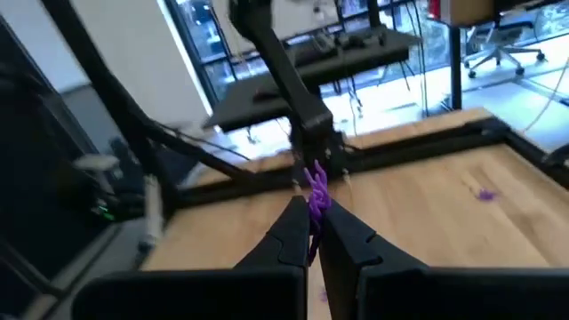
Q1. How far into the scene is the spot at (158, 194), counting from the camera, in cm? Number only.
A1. 65.2

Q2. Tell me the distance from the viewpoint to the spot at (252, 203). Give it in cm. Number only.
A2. 63.4

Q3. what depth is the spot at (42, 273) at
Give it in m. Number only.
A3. 1.873

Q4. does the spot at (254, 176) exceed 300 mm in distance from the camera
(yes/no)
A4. yes

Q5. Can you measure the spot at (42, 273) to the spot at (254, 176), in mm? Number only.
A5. 2092

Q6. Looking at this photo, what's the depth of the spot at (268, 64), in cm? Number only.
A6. 57.7

